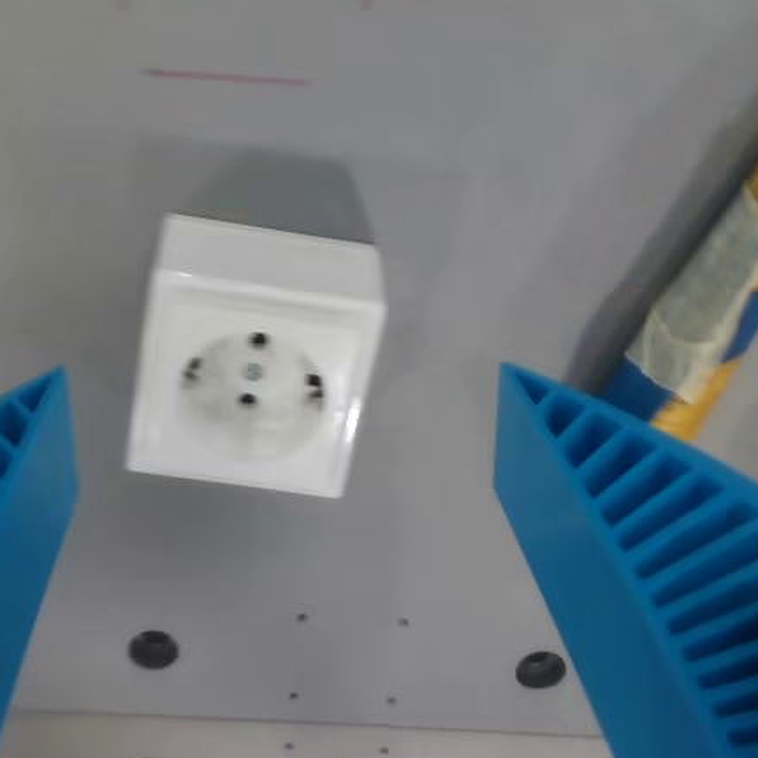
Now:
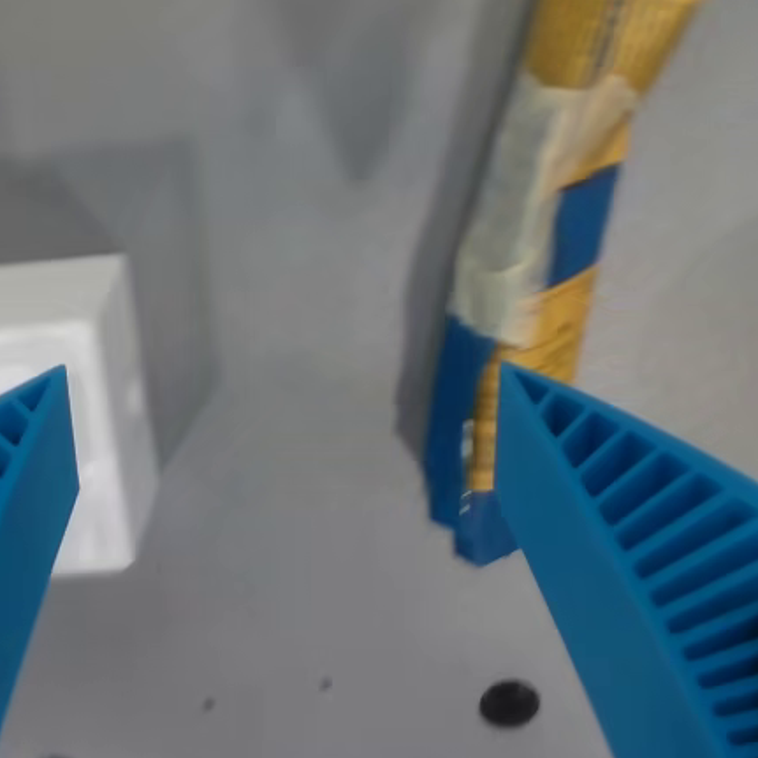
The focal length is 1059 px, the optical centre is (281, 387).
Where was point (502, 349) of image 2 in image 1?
[676, 402]
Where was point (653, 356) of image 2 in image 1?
[748, 427]
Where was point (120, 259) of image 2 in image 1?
[376, 251]
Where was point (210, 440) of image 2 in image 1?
[385, 409]
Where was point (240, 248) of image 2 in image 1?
[468, 265]
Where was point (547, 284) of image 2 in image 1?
[721, 361]
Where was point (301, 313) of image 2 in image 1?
[496, 327]
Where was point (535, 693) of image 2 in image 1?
[562, 667]
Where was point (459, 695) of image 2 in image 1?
[503, 656]
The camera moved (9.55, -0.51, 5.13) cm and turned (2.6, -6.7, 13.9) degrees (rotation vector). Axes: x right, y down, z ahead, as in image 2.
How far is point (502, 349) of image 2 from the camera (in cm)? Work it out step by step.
In image 1: (676, 402)
Lens distortion: small
With the camera's turn undone = (676, 402) rotated by (-2.6, 6.7, -13.9) degrees = (820, 336)
Shift in x = 820 - 502 = 318 px
Pixels from centre = 820 - 281 = 539 px
Depth = (focal length · move right - pixels from centre · move ahead) / shift = (1059 · 9.55 - 539 · 5.13) / 318 = (10113.45 - 2765.07) / 318 = 7348.38 / 318 = 23.1 cm
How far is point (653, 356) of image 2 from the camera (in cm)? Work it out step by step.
In image 1: (748, 427)
Lens distortion: small
With the camera's turn undone = (748, 427) rotated by (-2.6, 6.7, -13.9) degrees = (905, 343)
Shift in x = 905 - 653 = 252 px
Pixels from centre = 905 - 281 = 624 px
Depth = (focal length · move right - pixels from centre · move ahead) / shift = (1059 · 9.55 - 624 · 5.13) / 252 = (10113.45 - 3201.12) / 252 = 6912.33 / 252 = 27.4 cm
